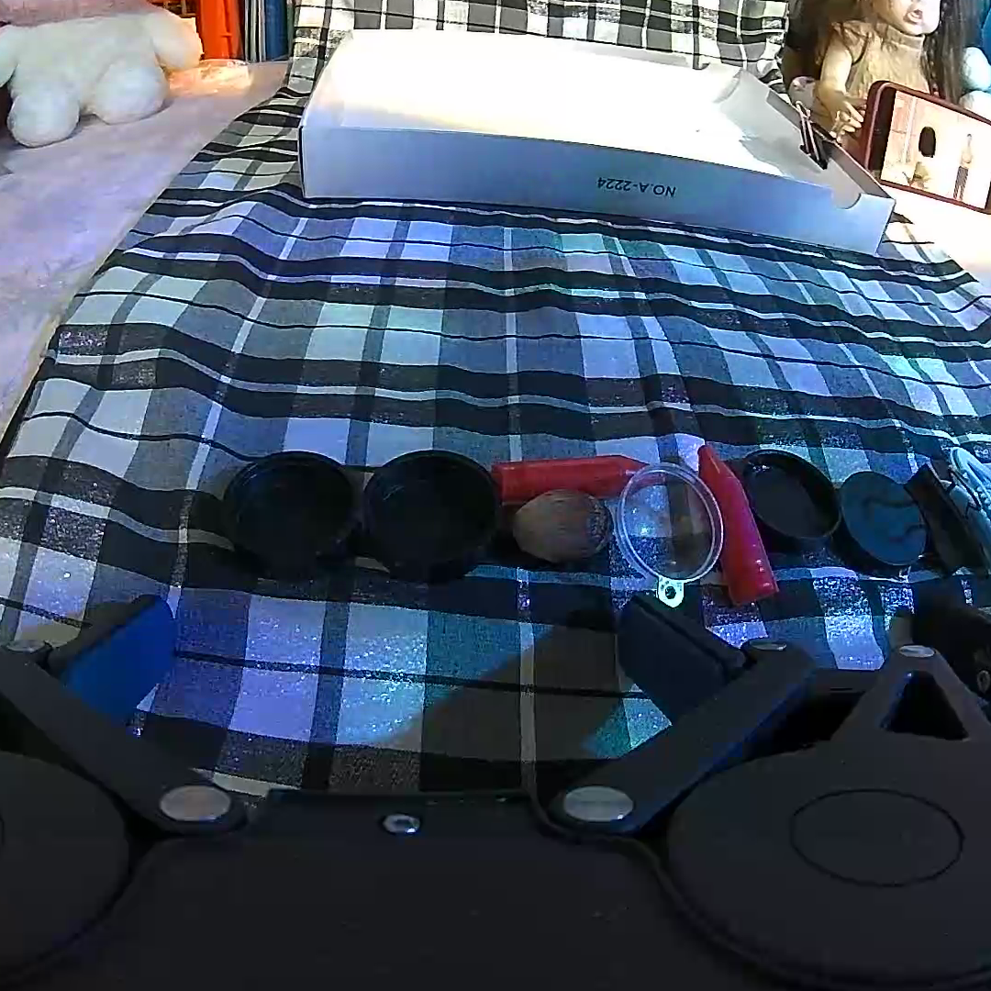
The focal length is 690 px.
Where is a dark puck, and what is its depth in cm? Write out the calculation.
Location: (432, 505)
Edges: (363, 515), (498, 515)
Size in the image = 498 − 363 = 135 px
True size ≈ 3.3 cm
Depth = focal length × true size / size in the image = 690 × 3.3 / 135 = 16.9 cm
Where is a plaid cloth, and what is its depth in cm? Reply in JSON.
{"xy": [254, 318], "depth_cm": 23.4}
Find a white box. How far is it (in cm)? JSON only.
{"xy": [718, 124], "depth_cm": 40.7}
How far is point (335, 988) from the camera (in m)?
0.038
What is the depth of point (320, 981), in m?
0.038
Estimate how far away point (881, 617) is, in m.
0.147
